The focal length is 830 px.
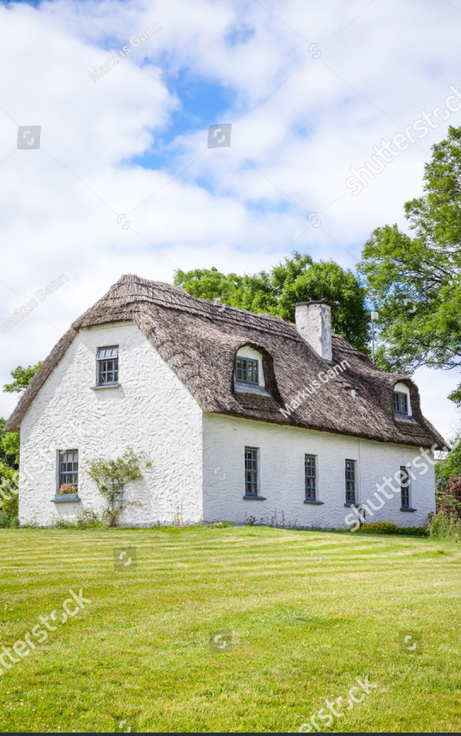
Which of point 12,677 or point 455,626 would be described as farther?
point 455,626

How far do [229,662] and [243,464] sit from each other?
1378 cm

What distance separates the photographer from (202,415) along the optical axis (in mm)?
20320

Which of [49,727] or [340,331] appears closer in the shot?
[49,727]

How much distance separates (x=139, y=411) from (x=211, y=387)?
2.21m

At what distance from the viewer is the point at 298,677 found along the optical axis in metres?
7.50

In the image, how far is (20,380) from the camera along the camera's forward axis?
37.6 meters

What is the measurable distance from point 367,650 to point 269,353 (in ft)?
49.7

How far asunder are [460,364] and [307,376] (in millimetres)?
8165

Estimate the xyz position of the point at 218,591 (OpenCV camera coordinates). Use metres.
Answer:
(-0.16, 2.90, 10.90)

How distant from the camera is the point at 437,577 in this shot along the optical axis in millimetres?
13453

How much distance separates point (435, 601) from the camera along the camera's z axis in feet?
36.2

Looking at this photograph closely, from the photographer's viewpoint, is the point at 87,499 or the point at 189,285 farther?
the point at 189,285

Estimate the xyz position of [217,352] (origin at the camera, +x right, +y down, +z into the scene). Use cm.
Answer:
(-34, -42, 2198)

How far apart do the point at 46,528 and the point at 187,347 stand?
6.05 metres

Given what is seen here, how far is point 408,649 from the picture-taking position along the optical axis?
8.54 metres

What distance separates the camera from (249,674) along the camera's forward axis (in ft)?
24.6

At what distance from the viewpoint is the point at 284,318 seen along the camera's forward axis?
37.8 metres

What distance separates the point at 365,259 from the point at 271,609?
25191 mm

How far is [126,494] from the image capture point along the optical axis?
21.4m

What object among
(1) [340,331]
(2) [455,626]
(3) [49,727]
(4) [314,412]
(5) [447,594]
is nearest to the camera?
(3) [49,727]

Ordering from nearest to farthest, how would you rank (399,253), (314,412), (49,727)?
(49,727), (314,412), (399,253)

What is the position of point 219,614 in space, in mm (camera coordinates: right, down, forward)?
(-121, 2785, 9506)
